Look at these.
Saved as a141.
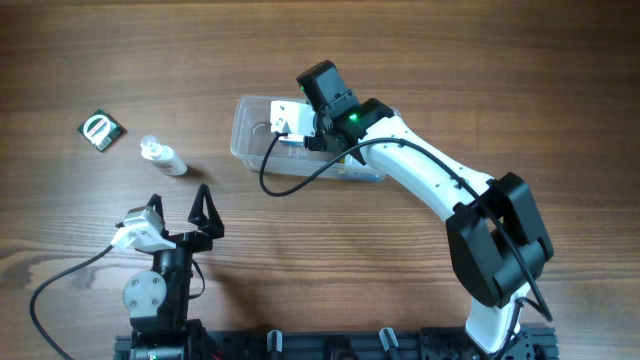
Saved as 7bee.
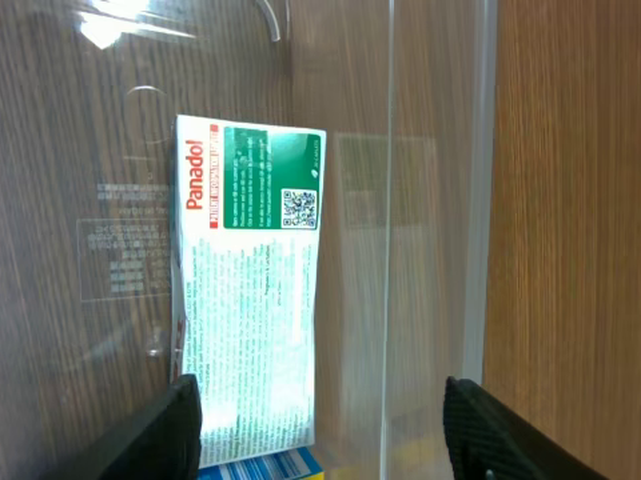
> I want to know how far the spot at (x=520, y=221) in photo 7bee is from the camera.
About 256 mm.
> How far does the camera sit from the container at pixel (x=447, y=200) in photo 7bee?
About 227 mm.
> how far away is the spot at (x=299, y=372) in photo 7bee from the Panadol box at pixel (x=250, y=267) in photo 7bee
About 44 mm.
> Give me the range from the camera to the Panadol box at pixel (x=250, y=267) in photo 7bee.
About 147 mm.
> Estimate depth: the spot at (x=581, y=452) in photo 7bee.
About 312 mm.
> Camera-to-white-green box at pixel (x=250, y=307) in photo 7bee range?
About 148 mm.
